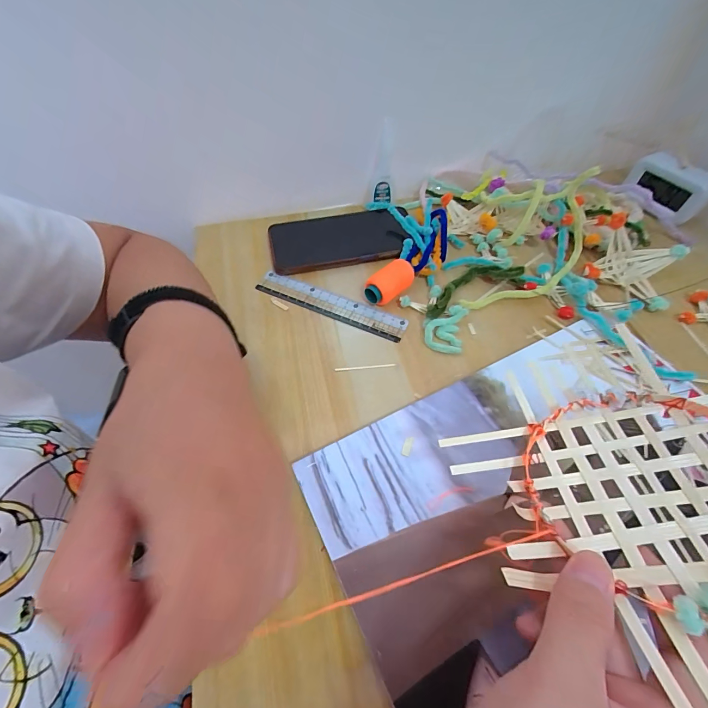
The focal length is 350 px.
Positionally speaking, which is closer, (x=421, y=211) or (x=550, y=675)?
(x=550, y=675)

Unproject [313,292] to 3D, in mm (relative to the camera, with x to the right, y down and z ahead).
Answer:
(-42, -63, 359)

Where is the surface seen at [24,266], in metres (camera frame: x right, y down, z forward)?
(-0.202, -0.054, 0.214)

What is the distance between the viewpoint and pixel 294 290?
36.0 cm

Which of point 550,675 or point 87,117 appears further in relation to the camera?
point 87,117

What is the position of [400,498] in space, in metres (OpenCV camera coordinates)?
(0.032, 0.101, 0.244)

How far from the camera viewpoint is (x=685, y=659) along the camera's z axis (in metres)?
0.14

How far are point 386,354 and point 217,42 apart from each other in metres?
0.27

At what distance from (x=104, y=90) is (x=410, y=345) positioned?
410mm

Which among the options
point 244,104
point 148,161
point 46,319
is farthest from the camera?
point 148,161

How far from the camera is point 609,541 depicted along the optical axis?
0.17m

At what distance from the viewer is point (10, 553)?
0.14 meters

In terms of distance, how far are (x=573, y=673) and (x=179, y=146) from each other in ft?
1.70

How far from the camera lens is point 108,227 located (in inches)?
11.39

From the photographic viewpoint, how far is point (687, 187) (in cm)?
39.9

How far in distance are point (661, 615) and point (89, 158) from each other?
0.65 meters

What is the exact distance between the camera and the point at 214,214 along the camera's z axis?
0.47 metres

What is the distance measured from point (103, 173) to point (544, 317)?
1.818ft

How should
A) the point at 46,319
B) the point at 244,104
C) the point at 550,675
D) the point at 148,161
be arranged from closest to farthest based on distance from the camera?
the point at 550,675 → the point at 46,319 → the point at 244,104 → the point at 148,161

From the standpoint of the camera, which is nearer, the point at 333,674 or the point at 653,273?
the point at 333,674

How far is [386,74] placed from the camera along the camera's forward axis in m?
0.21

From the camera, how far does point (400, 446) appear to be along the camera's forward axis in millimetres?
263

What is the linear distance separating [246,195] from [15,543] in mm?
393
